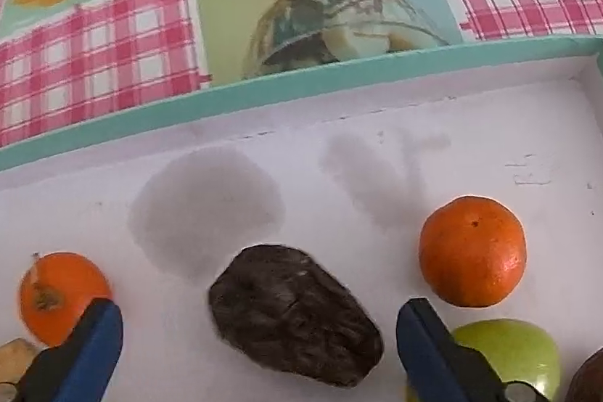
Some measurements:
The white tray or the wrinkled dark fruit at pixel (276,303), farther from camera? Format: JSON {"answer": "white tray"}
Give your best guess for how wide the wrinkled dark fruit at pixel (276,303) is. I need it in cm. Format: JSON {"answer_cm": 3.4}
Camera-to-tangerine at pixel (474,254) range, in cm? Format: JSON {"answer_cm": 11.9}
